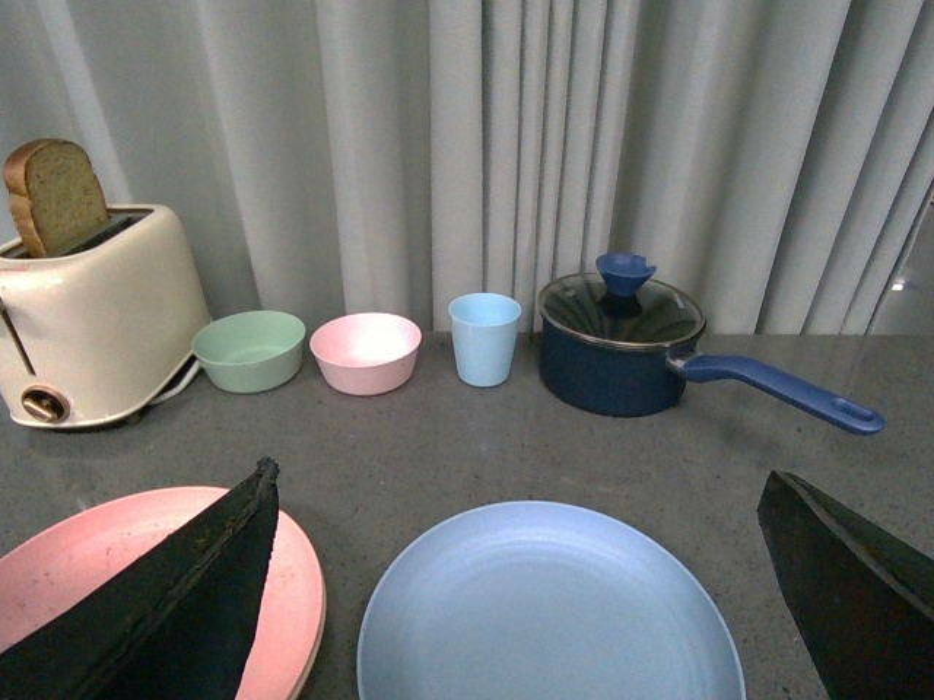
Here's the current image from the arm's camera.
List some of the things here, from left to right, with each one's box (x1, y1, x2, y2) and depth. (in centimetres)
white curtain: [0, 0, 934, 334]; 64.5 cm
pink plate: [0, 487, 325, 700]; 38.8 cm
cream toaster: [0, 204, 210, 429]; 49.8 cm
bread slice: [3, 139, 109, 258]; 53.3 cm
green bowl: [193, 311, 305, 394]; 66.0 cm
pink bowl: [309, 312, 422, 395]; 65.8 cm
light blue plate: [358, 502, 746, 700]; 38.9 cm
light blue cup: [448, 293, 521, 388]; 63.9 cm
dark blue saucepan: [539, 254, 886, 435]; 53.2 cm

